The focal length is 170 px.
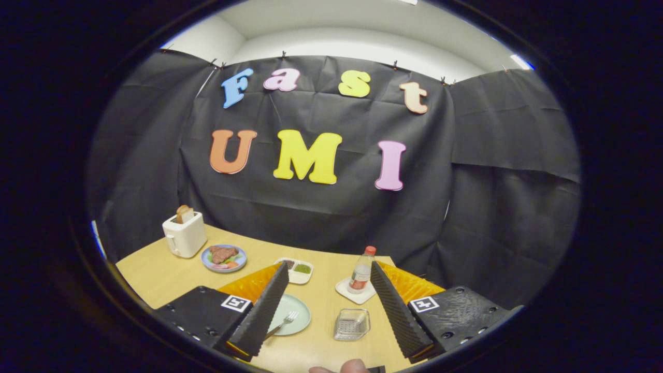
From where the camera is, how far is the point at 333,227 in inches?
33.69

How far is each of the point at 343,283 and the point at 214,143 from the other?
1032 mm

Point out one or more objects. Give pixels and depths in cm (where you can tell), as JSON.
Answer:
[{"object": "small divided dish", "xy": [297, 270], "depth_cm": 55.2}, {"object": "desk", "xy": [155, 274]}, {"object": "pale green plate", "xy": [296, 315]}, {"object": "white coaster", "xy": [355, 291], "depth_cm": 45.1}, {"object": "wire cutlery holder", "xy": [351, 325]}, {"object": "toaster", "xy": [184, 233]}]

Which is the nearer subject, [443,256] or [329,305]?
[329,305]

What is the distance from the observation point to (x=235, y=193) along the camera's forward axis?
797 millimetres

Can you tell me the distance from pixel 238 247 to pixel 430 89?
148.8 centimetres

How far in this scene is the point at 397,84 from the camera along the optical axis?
2.543 ft

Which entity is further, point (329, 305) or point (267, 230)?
point (267, 230)

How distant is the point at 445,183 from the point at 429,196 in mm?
138

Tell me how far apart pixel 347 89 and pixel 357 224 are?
855 millimetres

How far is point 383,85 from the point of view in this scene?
0.77 metres

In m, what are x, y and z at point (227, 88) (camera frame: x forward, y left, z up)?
(0.657, 0.666, 0.713)

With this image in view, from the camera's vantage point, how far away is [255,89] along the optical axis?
27.82 inches

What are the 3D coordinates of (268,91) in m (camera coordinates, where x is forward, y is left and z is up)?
(0.719, 0.382, 0.628)

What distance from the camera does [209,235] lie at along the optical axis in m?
0.64

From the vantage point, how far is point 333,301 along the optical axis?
41.2 cm

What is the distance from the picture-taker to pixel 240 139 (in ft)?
2.47
